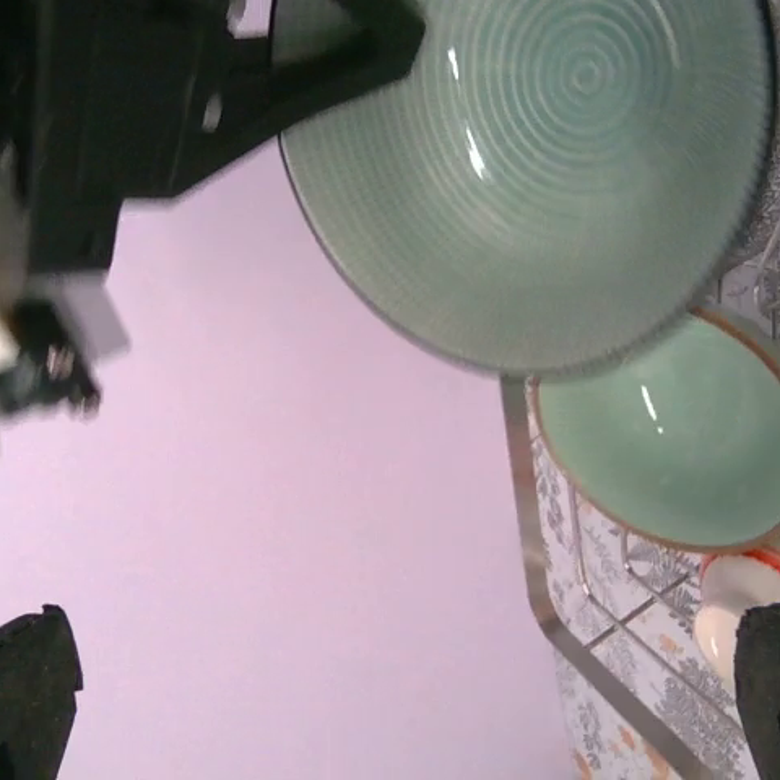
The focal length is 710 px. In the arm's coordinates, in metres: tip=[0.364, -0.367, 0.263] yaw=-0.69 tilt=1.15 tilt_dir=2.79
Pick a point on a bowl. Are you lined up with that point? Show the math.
Bowl: pixel (681, 434)
Going straight down, the gripper lands: right of the picture
Gap right in the picture ~ -0.106 m
Gap up in the picture ~ -0.148 m
Picture right, in the arm's axes = (cos(yaw), sin(yaw)) = (cos(-0.69), sin(-0.69)) = (0.771, -0.637)
Picture up, in the arm's axes = (-sin(yaw), cos(yaw)) = (0.637, 0.771)
Move = gap right * picture right + gap up * picture up = -0.106 * (0.771, -0.637) + (-0.148) * (0.637, 0.771) = (-0.176, -0.047) m
Target = tip + move = (0.364, -0.367) + (-0.176, -0.047) = (0.188, -0.414) m
Length of the move = sqrt((-0.176)**2 + (-0.047)**2) = 0.182 m
Lined up (within 0.02 m)? 0.182 >= 0.02, so no
